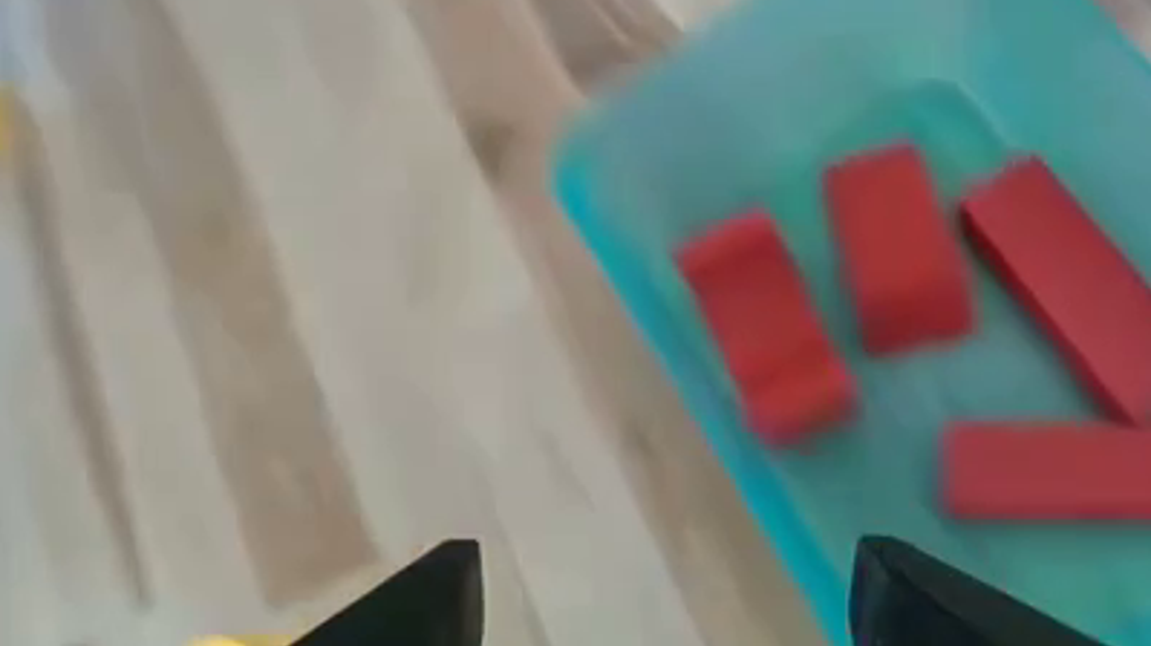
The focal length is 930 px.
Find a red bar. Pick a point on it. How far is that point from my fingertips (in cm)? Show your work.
Where the fingertips would meet: pixel (675, 578), depth: about 10.9 cm
Red bar: pixel (1123, 341), depth: about 23.5 cm
Forward = object depth - fingertip depth = 23.5 - 10.9 = 12.6 cm
Right of the fingertips: about 12.6 cm
Down from the fingertips: about -3.8 cm
Straight-line distance = sqrt(forward^2 + right^2 + down^2) = sqrt(12.6^2 + 12.6^2 + (-3.8)^2) = 18.2 cm
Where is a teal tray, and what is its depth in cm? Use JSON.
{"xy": [924, 38], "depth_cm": 27.4}
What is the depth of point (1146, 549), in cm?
23.7
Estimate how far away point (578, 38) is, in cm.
33.2
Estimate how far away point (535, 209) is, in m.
0.32
